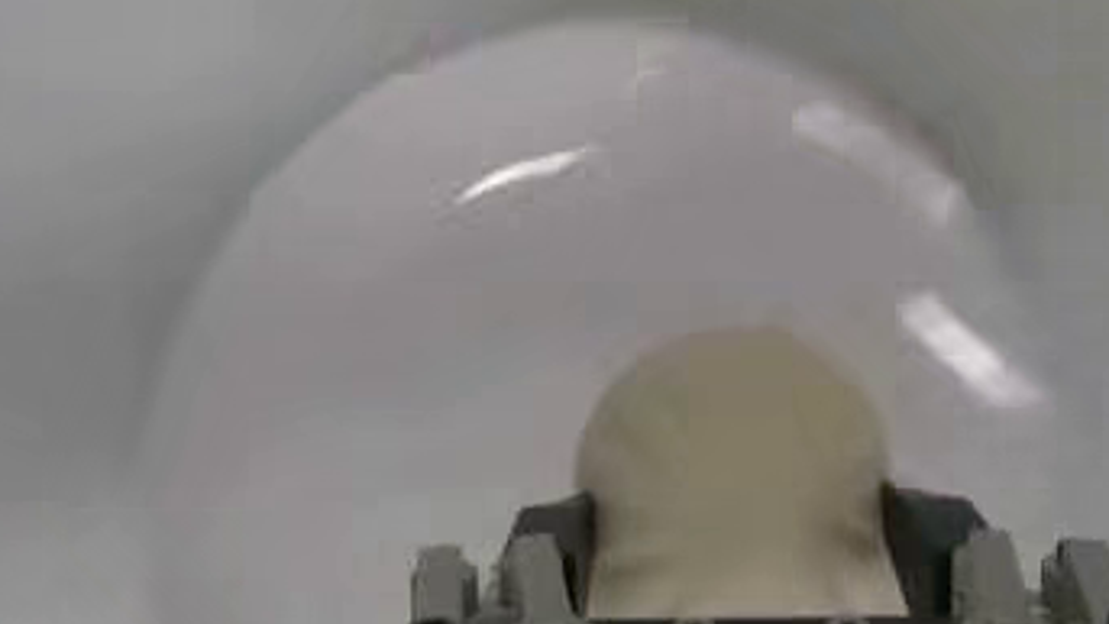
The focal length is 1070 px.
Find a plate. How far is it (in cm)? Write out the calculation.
Pixel: (370, 405)
Edges: (157, 557), (966, 203)
Apparent size = sqrt((966 - 157)**2 + (557 - 203)**2) = 883 px
Real size ~ 29.8 cm
Depth = focal length * real size / apparent size = 1070 * 29.8 / 883 = 36.1 cm
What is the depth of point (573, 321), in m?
0.378
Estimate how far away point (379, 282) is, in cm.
35.7
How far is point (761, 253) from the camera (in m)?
0.394
